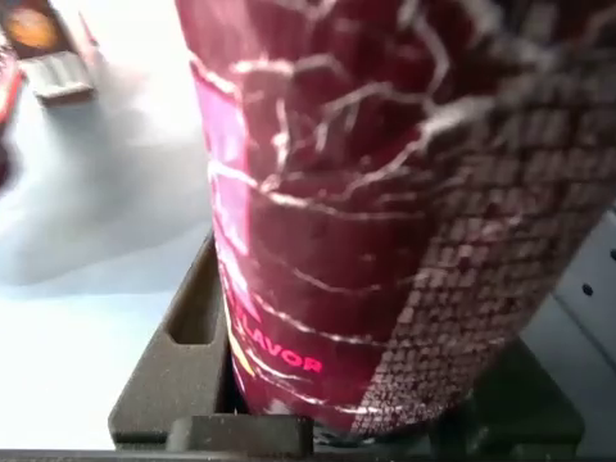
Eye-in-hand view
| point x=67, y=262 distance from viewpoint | 0.236 metres |
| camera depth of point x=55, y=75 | 0.320 metres |
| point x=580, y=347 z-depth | 0.194 metres |
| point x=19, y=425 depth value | 0.178 metres |
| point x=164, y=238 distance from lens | 0.248 metres |
